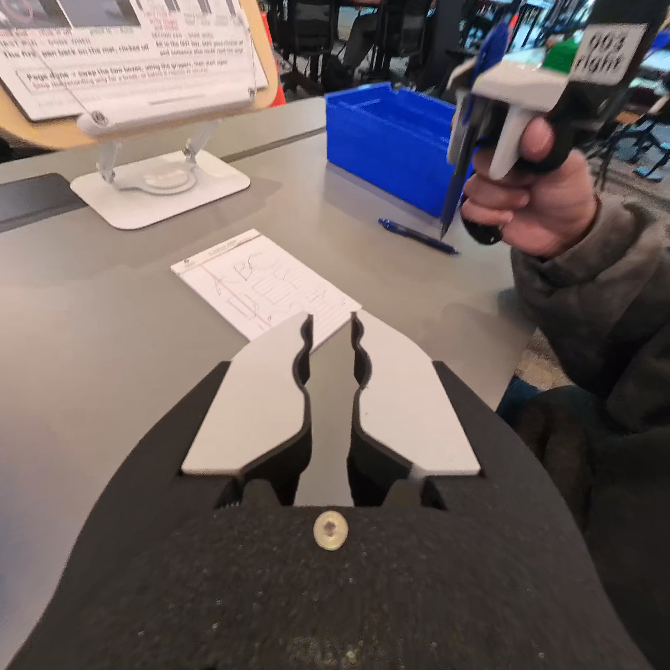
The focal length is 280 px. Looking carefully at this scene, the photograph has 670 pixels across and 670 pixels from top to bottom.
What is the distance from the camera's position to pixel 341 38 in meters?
4.20

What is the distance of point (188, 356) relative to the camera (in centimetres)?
28.2

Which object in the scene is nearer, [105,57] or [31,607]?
[31,607]

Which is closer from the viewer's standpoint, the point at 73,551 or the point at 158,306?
the point at 73,551

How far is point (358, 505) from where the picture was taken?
224 mm

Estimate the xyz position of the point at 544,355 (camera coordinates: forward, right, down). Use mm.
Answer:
(1271, 946, 92)

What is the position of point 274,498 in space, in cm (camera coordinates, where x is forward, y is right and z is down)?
(5.7, -1.2, 3.3)

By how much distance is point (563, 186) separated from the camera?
22.5 cm

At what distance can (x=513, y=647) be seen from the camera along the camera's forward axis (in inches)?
1.48

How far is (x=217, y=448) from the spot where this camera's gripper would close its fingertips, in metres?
0.09

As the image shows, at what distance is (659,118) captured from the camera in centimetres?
260.1

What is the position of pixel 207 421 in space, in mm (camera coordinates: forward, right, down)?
(73, -33, 22)

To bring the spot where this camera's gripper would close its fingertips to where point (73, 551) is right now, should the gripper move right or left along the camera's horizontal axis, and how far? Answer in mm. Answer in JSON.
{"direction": "left", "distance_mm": 45}

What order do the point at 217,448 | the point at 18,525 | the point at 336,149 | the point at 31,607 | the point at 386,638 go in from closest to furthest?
the point at 386,638, the point at 217,448, the point at 31,607, the point at 18,525, the point at 336,149

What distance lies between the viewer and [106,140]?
0.29 meters

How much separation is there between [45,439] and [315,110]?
860 mm

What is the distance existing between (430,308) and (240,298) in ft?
0.77

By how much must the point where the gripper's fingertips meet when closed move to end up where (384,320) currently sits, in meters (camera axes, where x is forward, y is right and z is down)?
(0.198, 0.062, -0.008)

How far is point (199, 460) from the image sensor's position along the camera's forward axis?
6.4cm

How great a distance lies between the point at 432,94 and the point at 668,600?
2.42 metres

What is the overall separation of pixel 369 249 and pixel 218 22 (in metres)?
0.33

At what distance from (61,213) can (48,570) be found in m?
0.42

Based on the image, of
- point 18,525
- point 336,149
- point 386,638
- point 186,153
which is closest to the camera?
point 386,638

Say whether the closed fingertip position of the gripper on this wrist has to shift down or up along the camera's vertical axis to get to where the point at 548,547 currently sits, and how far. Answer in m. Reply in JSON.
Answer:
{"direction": "down", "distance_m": 0.048}

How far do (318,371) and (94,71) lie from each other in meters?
0.36

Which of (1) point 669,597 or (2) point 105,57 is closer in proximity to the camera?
(1) point 669,597

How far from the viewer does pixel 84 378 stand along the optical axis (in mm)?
256
